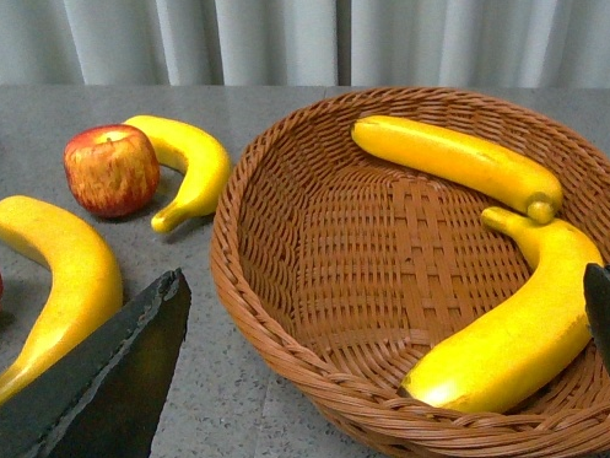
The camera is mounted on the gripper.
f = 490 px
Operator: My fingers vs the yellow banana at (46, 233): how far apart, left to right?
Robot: The side-to-side move that centers the gripper on the yellow banana at (46, 233) is 20.0 centimetres to the left.
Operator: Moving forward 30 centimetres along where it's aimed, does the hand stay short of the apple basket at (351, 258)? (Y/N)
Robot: N
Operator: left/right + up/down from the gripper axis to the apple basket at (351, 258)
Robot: To center the apple basket at (351, 258) on the tool axis, the gripper moves 0.5 centimetres to the right and 14.5 centimetres down.
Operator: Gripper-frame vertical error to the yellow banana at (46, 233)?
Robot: The TCP, moving up or down in the gripper's own frame to center on the yellow banana at (46, 233), needs to go 12.8 centimetres down.
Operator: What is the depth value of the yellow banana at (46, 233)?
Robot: The camera is separated from the yellow banana at (46, 233) by 32.4 centimetres.
